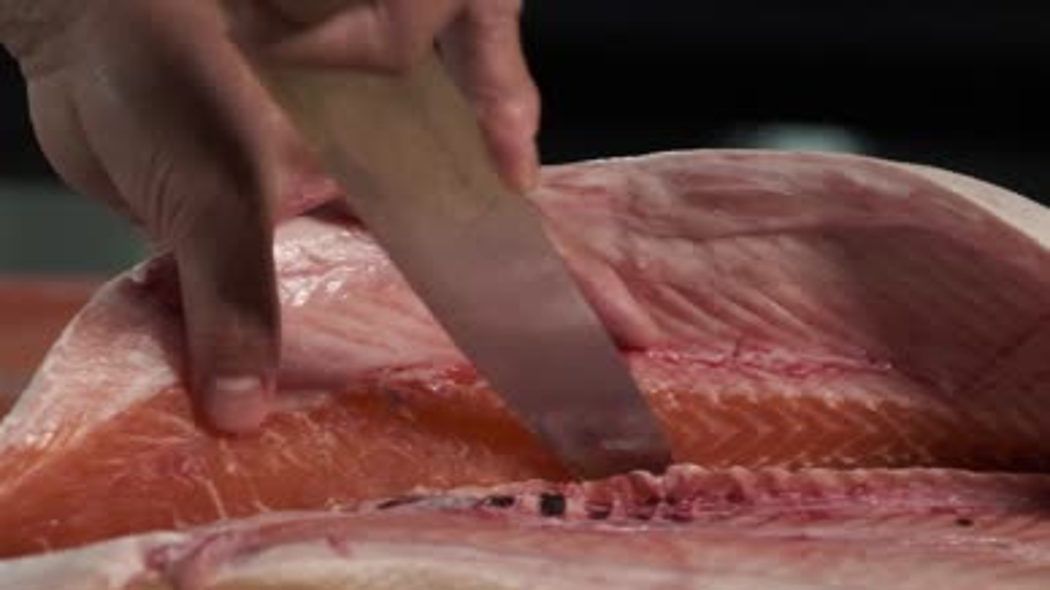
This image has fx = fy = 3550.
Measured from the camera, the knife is ninety-four centimetres away.
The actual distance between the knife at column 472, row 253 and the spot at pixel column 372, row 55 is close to nine centimetres.
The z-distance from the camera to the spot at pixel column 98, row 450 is ninety-four centimetres.
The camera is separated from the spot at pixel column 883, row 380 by ninety-nine centimetres.
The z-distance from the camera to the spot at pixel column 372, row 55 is eighty-six centimetres.
